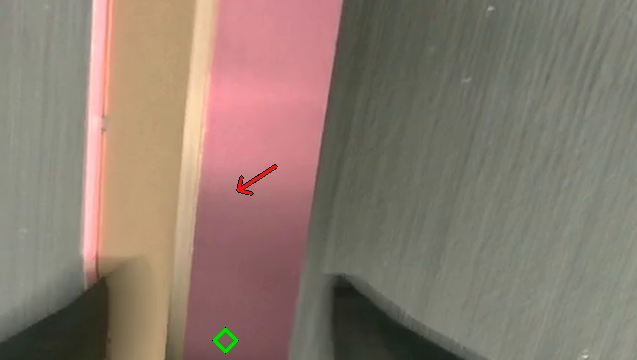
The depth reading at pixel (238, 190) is 9.5 centimetres.
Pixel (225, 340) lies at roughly 10.1 centimetres from the camera.
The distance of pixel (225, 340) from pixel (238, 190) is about 2.5 centimetres.
